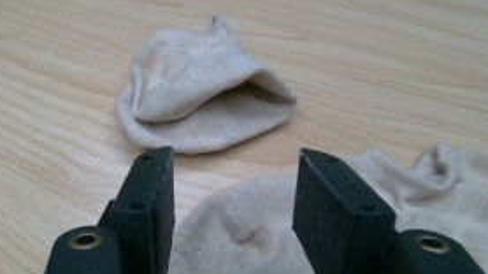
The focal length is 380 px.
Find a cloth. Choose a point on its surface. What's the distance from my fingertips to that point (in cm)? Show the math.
Where the fingertips would meet: pixel (234, 188), depth ≈ 11.2 cm
Cloth: pixel (206, 97), depth ≈ 18.5 cm
Ahead = object depth - fingertip depth = 18.5 - 11.2 = 7.3 cm
Right of the fingertips ≈ -0.8 cm
Down from the fingertips ≈ -4.0 cm
Straight-line distance = √(ahead² + right² + down²) = √(7.3² + (-0.8)² + (-4.0)²) = 8.4 cm
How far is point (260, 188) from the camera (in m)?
0.170
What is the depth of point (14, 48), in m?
0.249
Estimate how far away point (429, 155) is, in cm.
19.1
